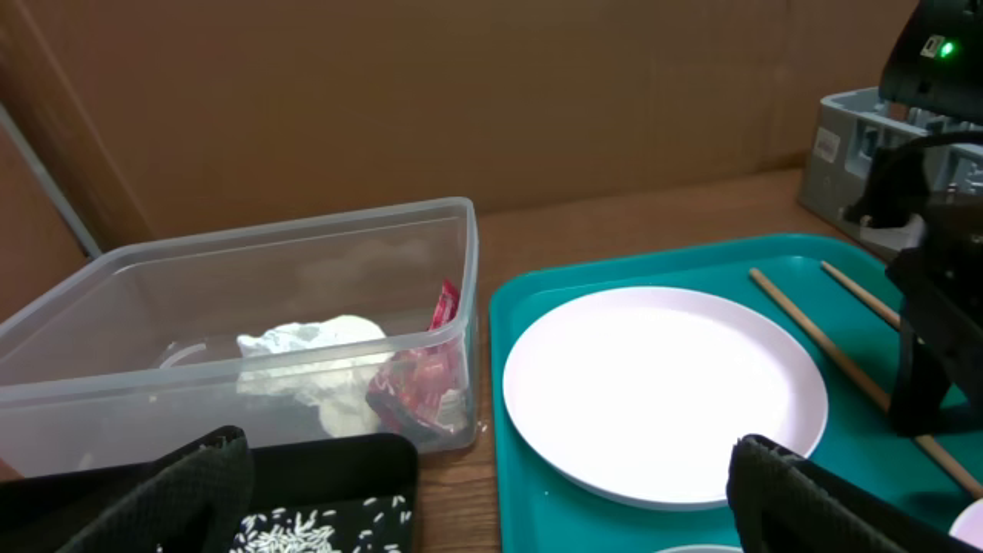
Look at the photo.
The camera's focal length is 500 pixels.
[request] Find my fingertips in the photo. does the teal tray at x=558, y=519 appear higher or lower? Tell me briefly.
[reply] In the photo, the teal tray at x=558, y=519 appears lower than the fingertips.
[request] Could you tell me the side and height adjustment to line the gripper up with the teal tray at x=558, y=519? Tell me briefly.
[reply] About 0.034m to the right and 0.152m down.
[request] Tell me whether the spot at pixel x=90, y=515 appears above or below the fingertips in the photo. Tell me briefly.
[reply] In the photo, the spot at pixel x=90, y=515 is below the fingertips.
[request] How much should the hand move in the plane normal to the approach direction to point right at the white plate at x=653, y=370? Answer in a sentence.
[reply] It's 0.107m to the right and 0.129m down in the gripper's frame.
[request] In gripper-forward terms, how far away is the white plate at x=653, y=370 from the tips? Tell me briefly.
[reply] Around 0.200m to go.
